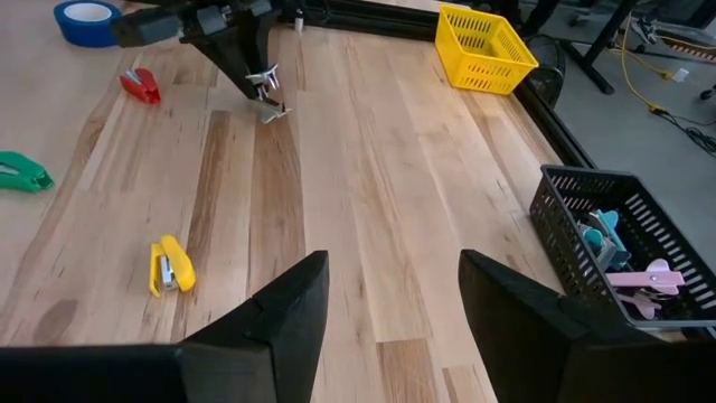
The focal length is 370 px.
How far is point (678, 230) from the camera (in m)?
0.316
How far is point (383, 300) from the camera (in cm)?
27.4
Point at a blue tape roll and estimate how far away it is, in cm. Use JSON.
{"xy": [83, 17], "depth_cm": 39.6}
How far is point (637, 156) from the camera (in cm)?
219.1
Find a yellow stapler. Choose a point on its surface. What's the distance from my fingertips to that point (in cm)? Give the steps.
Where the fingertips would meet: at (400, 264), depth ≈ 10.9 cm
Yellow stapler: at (172, 274), depth ≈ 24.0 cm
Forward = object depth - fingertip depth = 24.0 - 10.9 = 13.1 cm
Right of the fingertips ≈ -13.8 cm
Down from the fingertips ≈ 2.9 cm
Total distance = √(forward² + right² + down²) = √(13.1² + (-13.8)² + 2.9²) = 19.2 cm
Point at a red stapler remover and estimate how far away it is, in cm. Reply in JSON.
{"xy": [138, 82], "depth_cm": 35.2}
